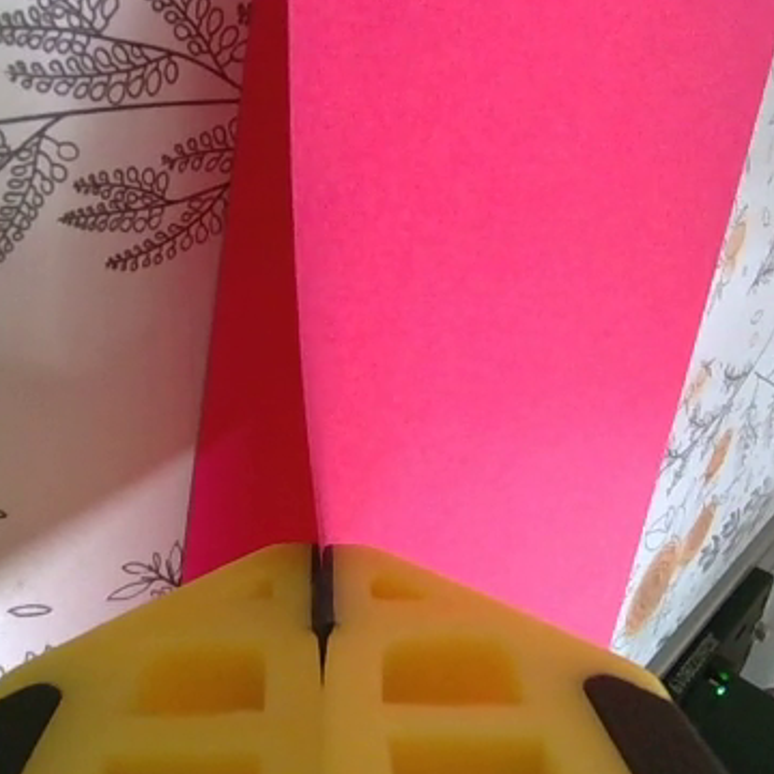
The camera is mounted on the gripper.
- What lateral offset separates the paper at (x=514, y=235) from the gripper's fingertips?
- 2.4 centimetres right
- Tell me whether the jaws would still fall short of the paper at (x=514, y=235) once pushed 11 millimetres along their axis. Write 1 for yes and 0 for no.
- 1
